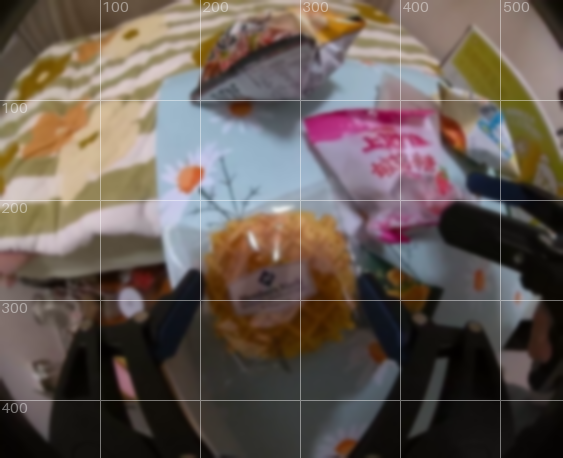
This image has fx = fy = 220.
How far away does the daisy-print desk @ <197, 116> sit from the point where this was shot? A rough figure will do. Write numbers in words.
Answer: Sixteen centimetres
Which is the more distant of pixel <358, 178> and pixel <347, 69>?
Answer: Pixel <347, 69>
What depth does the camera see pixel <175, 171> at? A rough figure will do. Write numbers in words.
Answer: Fourteen centimetres
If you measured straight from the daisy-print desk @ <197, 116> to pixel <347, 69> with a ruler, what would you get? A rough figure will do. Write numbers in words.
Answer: Seventeen centimetres
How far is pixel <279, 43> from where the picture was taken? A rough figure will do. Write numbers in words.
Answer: Nine centimetres
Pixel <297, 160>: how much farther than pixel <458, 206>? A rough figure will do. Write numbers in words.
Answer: Nine centimetres
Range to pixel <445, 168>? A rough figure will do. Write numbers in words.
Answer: Eleven centimetres
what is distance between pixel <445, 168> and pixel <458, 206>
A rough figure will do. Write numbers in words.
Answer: Seven centimetres
